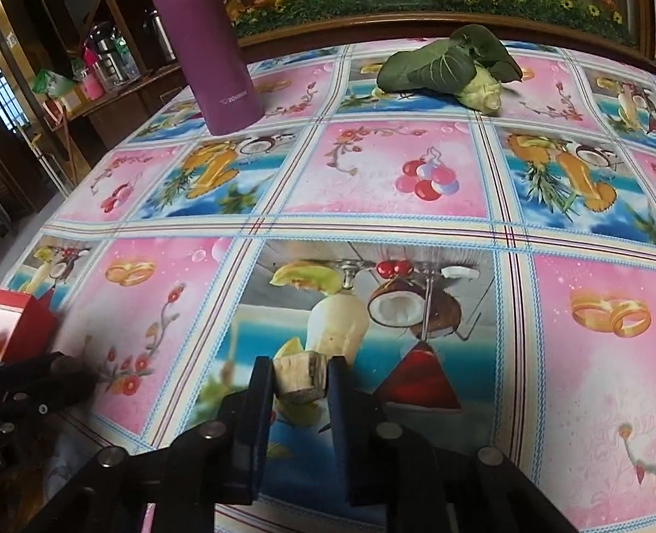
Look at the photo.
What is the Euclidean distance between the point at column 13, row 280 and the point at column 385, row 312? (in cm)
35.9
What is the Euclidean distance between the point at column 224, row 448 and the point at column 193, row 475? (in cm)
1.3
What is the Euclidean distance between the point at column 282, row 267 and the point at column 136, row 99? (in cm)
139.8
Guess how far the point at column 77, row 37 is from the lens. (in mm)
1209
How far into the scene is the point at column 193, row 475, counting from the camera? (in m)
0.056
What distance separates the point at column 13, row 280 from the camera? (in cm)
23.1
